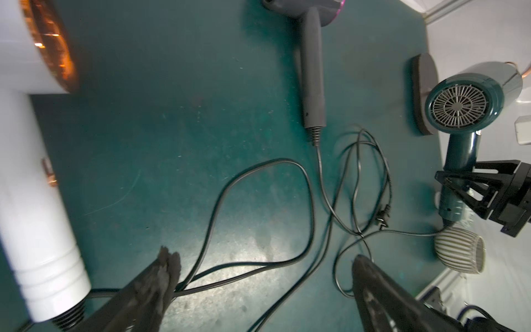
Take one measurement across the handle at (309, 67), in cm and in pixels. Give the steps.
Physical size ≈ 3.1 cm
Endpoints: (301, 68), (322, 67)
Size in pixels = √((322 − 301)² + (68 − 67)²) = 21 px
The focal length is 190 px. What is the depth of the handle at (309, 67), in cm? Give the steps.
Depth = focal length × physical size ÷ size in pixels = 190 × 3.1 ÷ 21 = 28.0 cm
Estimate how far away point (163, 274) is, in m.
0.084
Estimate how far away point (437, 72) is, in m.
0.547
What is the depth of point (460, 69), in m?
0.549
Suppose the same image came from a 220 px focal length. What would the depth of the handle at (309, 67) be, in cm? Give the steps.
Depth = focal length × physical size ÷ size in pixels = 220 × 3.1 ÷ 21 = 32.5 cm
